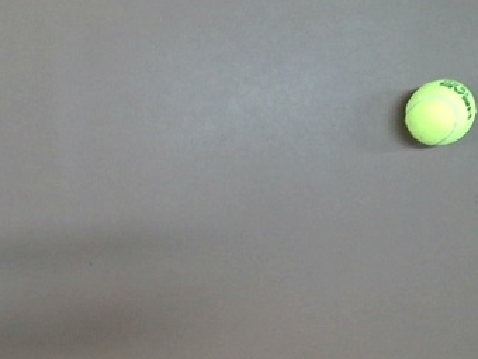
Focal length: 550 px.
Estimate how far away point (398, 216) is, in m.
0.623
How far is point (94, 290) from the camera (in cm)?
65.0
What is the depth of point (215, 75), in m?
0.600
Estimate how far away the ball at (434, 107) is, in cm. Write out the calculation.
Actual size ~ 6.6 cm
Opposite edges: (417, 90), (463, 135)
Apparent size = sqrt((463 - 417)**2 + (135 - 90)**2) = 64 px
Depth = focal length * actual size / apparent size = 550 * 6.6 / 64 = 56.7 cm
